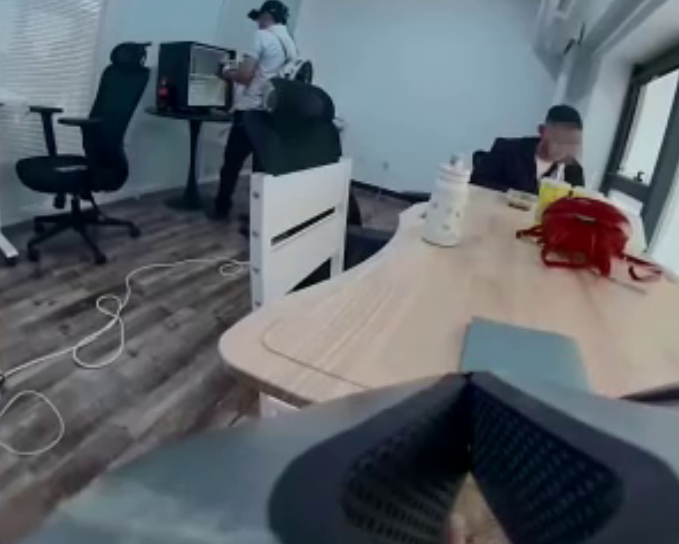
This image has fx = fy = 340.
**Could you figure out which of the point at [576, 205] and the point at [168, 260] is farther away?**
the point at [168, 260]

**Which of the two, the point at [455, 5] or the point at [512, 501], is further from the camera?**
the point at [455, 5]

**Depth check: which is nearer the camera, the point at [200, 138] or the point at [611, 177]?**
the point at [611, 177]

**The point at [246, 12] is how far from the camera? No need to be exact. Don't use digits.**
nine feet

